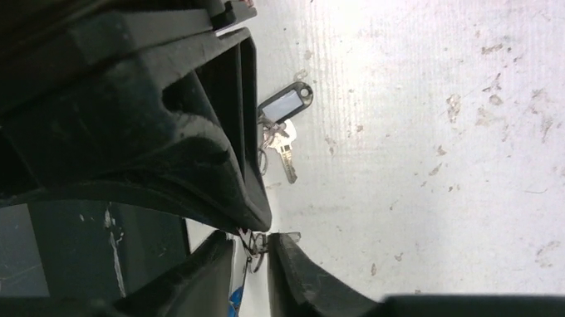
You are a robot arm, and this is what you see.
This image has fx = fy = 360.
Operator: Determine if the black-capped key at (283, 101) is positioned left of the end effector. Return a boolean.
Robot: False
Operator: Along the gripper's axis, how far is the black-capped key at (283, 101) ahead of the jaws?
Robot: 156 mm
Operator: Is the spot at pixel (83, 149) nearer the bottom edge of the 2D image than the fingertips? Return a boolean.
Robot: False
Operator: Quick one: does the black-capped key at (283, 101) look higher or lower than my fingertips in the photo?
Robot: Higher
